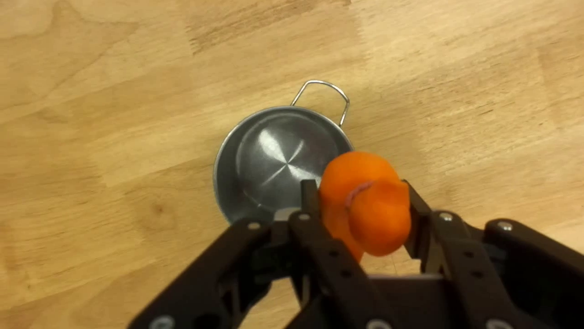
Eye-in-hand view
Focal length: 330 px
dist the orange rubber duck @ (380, 219) to the cup @ (278, 150)?
Approx. 0.144 m.

Say the depth of the cup @ (278, 150).
Approx. 0.268 m.

closer one? pixel (432, 23) / the orange rubber duck @ (380, 219)
The orange rubber duck @ (380, 219).

